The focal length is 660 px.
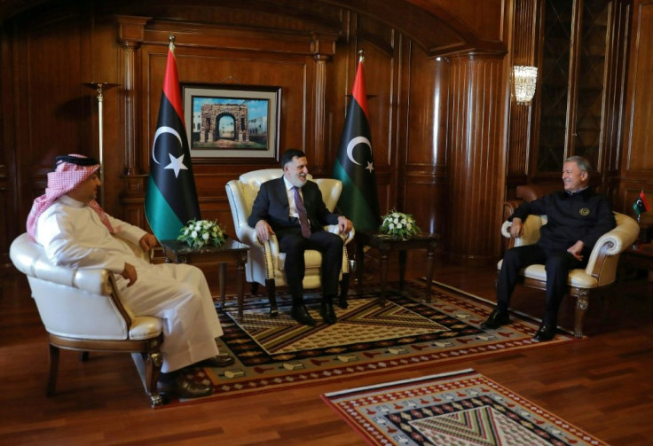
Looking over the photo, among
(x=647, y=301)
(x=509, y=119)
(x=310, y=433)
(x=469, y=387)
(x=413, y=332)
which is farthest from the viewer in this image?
(x=509, y=119)

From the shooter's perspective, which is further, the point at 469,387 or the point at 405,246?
the point at 405,246

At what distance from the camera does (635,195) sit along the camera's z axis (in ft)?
23.6

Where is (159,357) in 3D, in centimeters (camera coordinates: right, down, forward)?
(-81, 65, 319)

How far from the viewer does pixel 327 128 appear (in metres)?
7.02

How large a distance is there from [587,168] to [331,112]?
3079 mm

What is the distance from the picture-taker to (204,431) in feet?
9.71

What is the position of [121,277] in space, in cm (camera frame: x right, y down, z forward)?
(-101, 27, 326)

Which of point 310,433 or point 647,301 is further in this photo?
point 647,301

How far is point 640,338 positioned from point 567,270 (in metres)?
0.71

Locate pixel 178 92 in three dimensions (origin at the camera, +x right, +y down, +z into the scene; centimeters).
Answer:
(-126, -111, 565)

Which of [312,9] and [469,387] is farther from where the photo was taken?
[312,9]

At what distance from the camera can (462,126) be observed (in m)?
6.82

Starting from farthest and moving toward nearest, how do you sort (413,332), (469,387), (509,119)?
1. (509,119)
2. (413,332)
3. (469,387)

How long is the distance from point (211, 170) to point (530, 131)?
10.7ft

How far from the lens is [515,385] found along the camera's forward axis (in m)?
3.59

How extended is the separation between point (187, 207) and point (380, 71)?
286 centimetres

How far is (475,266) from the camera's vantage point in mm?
6809

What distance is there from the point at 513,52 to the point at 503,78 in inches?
10.3

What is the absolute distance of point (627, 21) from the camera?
7.29 m

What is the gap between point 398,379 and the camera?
144 inches

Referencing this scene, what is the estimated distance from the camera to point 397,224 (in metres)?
5.11

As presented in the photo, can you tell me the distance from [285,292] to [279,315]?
0.74 meters
